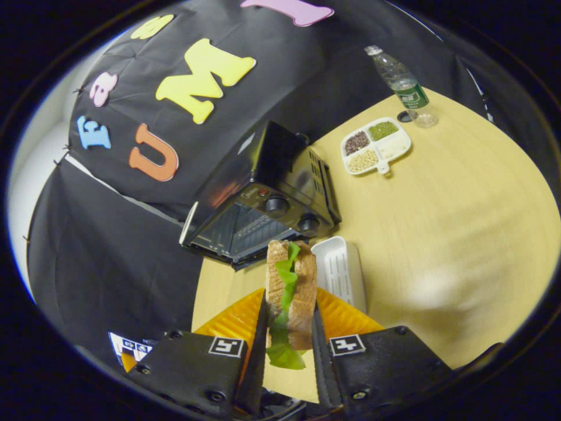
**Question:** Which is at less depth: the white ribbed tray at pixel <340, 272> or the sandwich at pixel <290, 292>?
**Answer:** The sandwich

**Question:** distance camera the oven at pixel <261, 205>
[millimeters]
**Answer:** 277 millimeters

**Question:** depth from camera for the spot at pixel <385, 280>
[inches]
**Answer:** 8.5 inches

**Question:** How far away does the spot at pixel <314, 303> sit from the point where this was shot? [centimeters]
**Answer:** 9.7 centimeters

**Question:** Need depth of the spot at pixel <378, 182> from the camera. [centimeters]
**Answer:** 31.2 centimeters

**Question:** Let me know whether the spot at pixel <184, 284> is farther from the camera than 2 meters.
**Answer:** No

